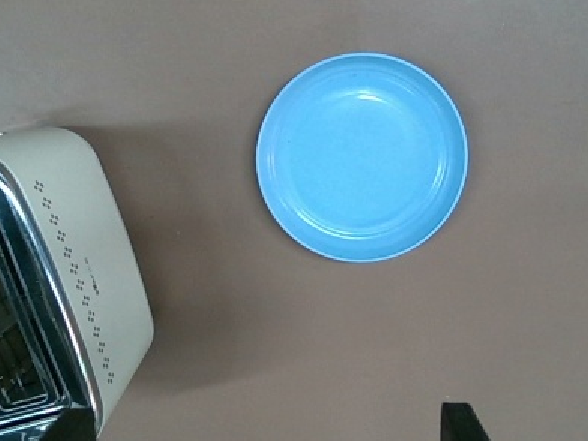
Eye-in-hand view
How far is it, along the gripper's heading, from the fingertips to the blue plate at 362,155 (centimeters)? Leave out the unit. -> 40.5
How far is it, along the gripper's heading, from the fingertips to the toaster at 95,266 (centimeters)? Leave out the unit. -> 30.5
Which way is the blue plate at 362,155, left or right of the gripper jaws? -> right
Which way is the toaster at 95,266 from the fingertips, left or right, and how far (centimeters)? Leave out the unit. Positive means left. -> 16.3
